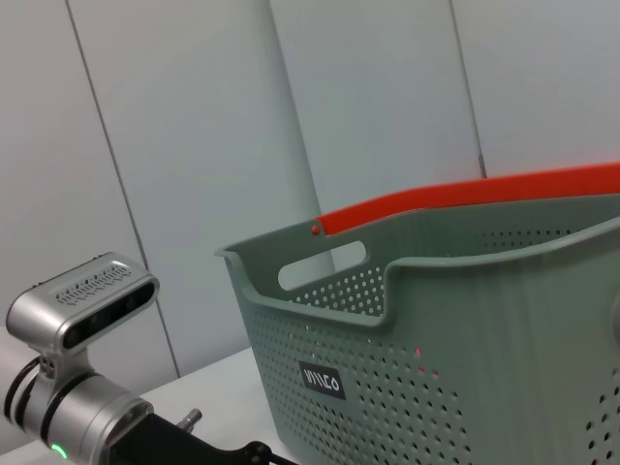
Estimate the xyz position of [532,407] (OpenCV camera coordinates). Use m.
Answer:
(0.100, 0.079, 0.272)

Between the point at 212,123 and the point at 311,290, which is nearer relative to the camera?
the point at 311,290

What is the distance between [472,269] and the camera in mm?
264

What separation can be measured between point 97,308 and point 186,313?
48.9cm

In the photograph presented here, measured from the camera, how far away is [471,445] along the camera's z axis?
0.301 meters

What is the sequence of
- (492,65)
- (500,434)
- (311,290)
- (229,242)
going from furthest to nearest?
1. (229,242)
2. (311,290)
3. (492,65)
4. (500,434)

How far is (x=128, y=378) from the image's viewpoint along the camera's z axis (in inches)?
32.86

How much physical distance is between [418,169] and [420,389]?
1.237 feet

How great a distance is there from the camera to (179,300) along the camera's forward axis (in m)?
0.866

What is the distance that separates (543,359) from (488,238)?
308mm

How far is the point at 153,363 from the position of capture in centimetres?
85.1

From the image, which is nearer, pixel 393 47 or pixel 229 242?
pixel 393 47

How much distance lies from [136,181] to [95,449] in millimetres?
507

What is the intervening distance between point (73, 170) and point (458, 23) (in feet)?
1.740

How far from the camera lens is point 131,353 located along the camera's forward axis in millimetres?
836

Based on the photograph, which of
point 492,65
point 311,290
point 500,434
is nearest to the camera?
point 500,434

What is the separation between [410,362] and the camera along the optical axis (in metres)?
0.321

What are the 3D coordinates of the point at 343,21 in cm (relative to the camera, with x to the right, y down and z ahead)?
(3.3, -25.4, 70.3)

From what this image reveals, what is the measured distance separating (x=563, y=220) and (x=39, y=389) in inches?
16.54

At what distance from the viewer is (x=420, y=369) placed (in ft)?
1.042

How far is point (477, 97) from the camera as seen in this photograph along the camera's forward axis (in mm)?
551

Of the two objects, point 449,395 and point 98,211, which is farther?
point 98,211

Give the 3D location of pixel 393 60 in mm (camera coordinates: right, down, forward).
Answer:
(85, -190, 641)
